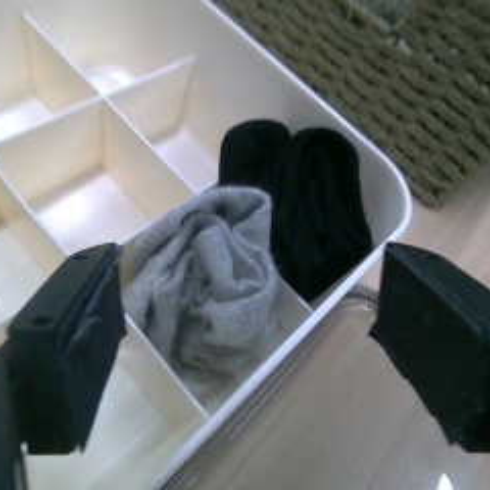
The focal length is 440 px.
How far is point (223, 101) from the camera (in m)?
0.225
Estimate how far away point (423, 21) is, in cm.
22.8
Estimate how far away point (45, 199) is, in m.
0.217
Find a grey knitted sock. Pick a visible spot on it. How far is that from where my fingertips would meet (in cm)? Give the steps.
Where the fingertips would meet: pixel (246, 274), depth ≈ 11.4 cm
Grey knitted sock: pixel (197, 266), depth ≈ 14.7 cm
Forward = object depth - fingertip depth = 14.7 - 11.4 = 3.3 cm
Right of the fingertips ≈ -1.4 cm
Down from the fingertips ≈ 0.0 cm
Distance = sqrt(forward^2 + right^2 + down^2) = sqrt(3.3^2 + (-1.4)^2 + 0.0^2) = 3.6 cm
